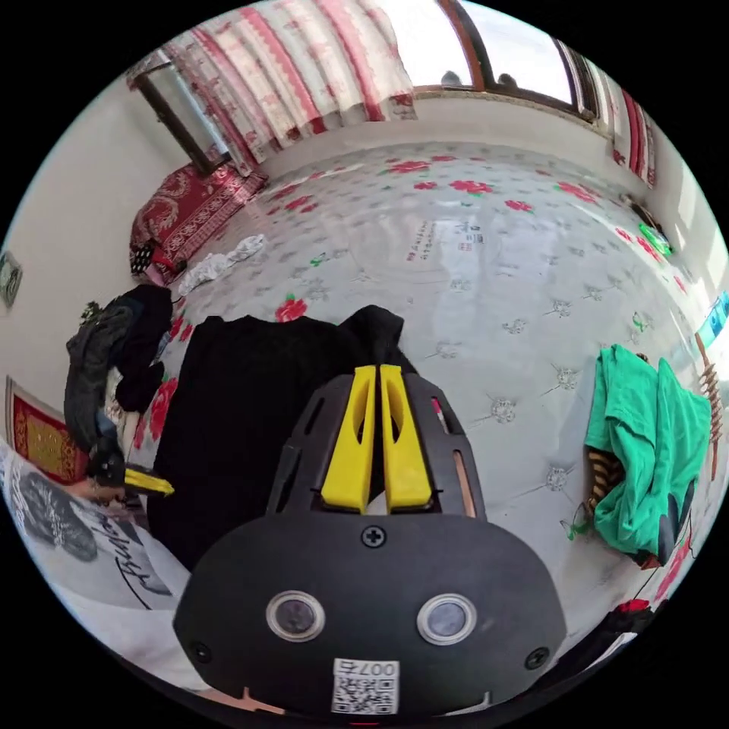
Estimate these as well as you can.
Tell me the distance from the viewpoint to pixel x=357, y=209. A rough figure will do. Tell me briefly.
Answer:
Around 55cm.
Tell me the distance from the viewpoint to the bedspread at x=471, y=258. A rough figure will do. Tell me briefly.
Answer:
Around 36cm.
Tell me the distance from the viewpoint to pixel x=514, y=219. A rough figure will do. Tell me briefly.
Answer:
Around 38cm.
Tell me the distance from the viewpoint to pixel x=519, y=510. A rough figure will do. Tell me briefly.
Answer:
Around 18cm.
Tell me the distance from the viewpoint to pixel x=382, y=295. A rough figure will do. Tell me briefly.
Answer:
Around 37cm.
